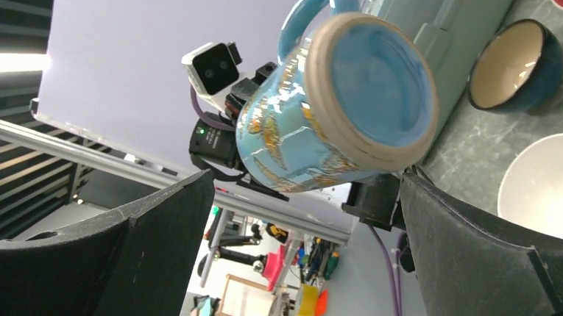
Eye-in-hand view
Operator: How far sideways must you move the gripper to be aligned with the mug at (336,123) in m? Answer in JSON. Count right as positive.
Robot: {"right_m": 0.014}
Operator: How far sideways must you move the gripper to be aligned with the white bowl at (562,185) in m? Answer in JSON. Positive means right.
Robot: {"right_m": 0.246}
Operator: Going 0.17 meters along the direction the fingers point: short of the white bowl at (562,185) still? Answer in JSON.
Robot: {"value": false}
